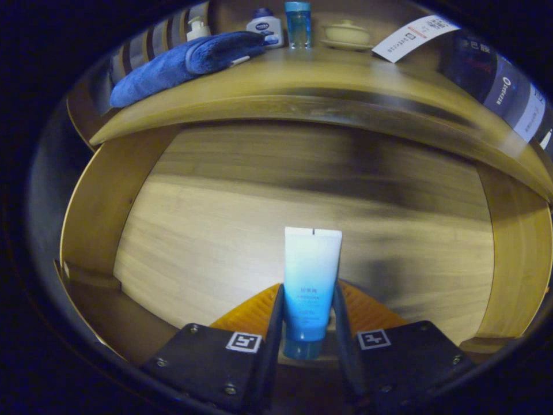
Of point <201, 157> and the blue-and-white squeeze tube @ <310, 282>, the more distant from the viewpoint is point <201, 157>.
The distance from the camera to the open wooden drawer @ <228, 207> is 7 inches.
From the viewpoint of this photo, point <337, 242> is 5 inches away.
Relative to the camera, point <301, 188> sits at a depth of 7 inches.
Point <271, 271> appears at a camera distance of 6 inches.
